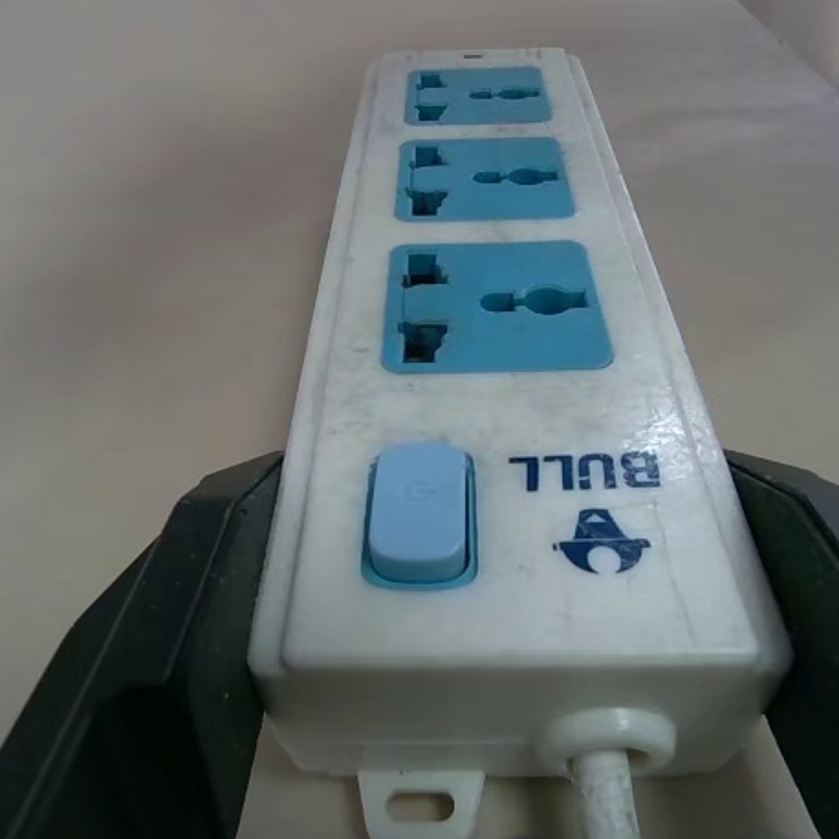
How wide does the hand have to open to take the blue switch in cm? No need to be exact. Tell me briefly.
Something like 1 cm.

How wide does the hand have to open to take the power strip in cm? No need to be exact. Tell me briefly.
Something like 6 cm.

